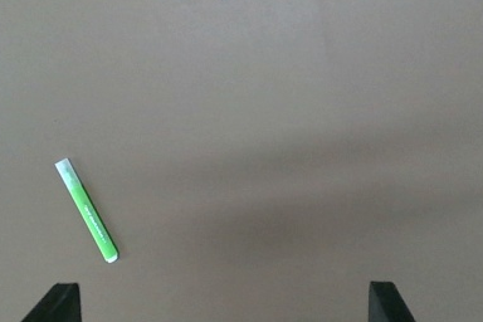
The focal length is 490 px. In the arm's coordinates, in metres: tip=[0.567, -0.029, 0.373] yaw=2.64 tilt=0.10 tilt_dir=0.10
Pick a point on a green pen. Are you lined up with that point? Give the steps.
Green pen: at (64, 166)
Spot straight below the gripper: (275, 115)
Gap right in the image ~ -0.244 m
Gap up in the image ~ -0.056 m
Image right, in the arm's axes = (cos(yaw), sin(yaw)) = (cos(2.64), sin(2.64)) = (-0.877, 0.481)
Image up, in the arm's axes = (-sin(yaw), cos(yaw)) = (-0.481, -0.877)
Move = gap right * image right + gap up * image up = -0.244 * (-0.877, 0.481) + (-0.056) * (-0.481, -0.877) = (0.241, -0.068) m
Target = tip + move = (0.567, -0.029) + (0.241, -0.068) = (0.808, -0.097) m
Distance to move = sqrt(0.241**2 + (-0.068)**2) = 0.250 m
Lined up (within 0.02 m)? 0.250 >= 0.02, so no
